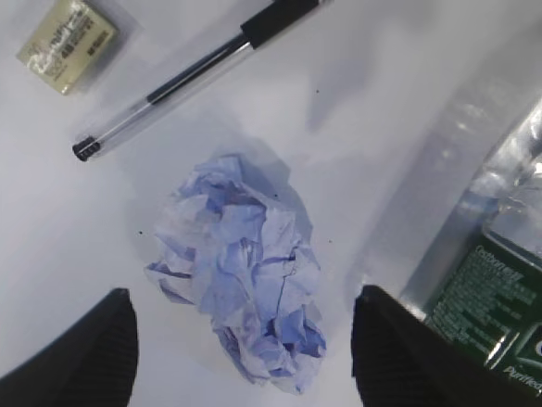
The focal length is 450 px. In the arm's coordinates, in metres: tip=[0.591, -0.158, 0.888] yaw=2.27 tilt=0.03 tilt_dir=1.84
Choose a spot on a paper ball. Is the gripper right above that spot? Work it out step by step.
Paper ball: at (241, 260)
Going straight down, the gripper lands at: (236, 226)
Error right in the picture ≈ 0.001 m
Error up in the picture ≈ -0.008 m
Picture right, in the arm's axes = (cos(yaw), sin(yaw)) = (cos(2.27), sin(2.27)) = (-0.644, 0.765)
Picture up, in the arm's axes = (-sin(yaw), cos(yaw)) = (-0.765, -0.644)
Move = error right × picture right + error up × picture up = 0.001 × (-0.644, 0.765) + (-0.008) × (-0.765, -0.644) = (0.005, 0.006) m
Goal = tip + move = (0.591, -0.158) + (0.005, 0.006) = (0.596, -0.152) m
Distance to move = √(0.005² + 0.006²) = 0.008 m
Lined up (within 0.02 m)? 0.008 < 0.02, so yes
